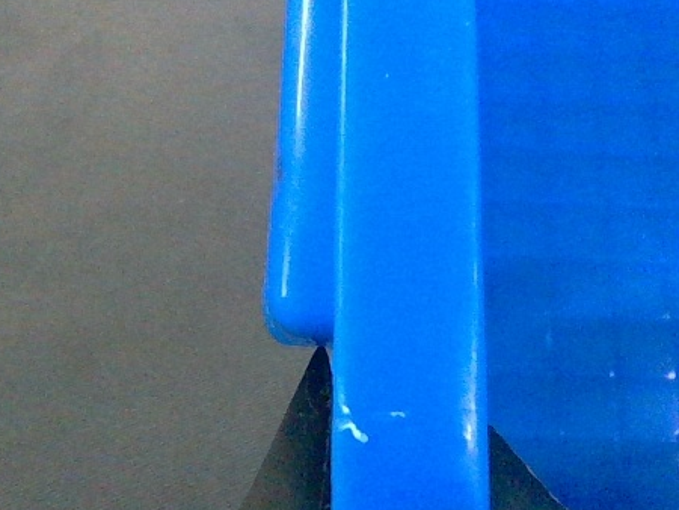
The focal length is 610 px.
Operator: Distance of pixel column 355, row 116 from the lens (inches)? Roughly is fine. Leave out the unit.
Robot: 3
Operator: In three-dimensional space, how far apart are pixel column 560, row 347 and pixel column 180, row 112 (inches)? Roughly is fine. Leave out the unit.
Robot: 19
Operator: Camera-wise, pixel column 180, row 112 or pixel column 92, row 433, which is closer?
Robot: pixel column 92, row 433
